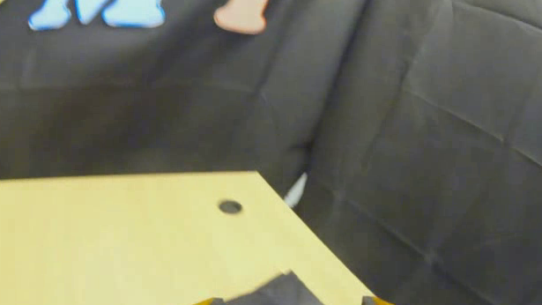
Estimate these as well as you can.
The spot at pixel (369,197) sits 0.682 m from the camera.
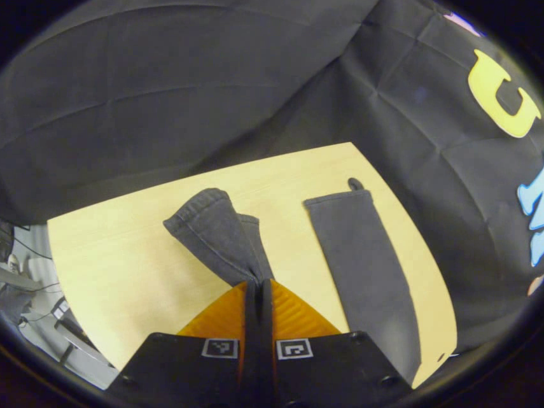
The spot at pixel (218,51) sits 0.512 m from the camera.
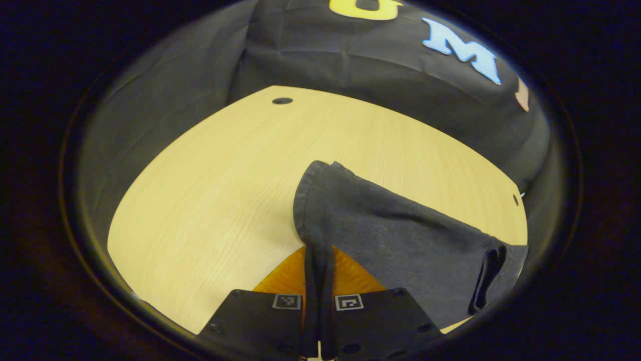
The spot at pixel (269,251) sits 0.145 m from the camera.
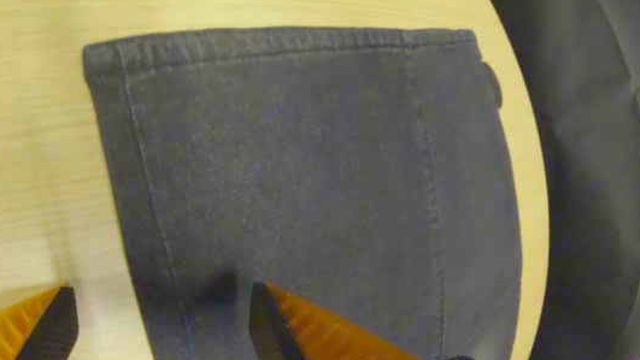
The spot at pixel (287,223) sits 0.217 m from the camera.
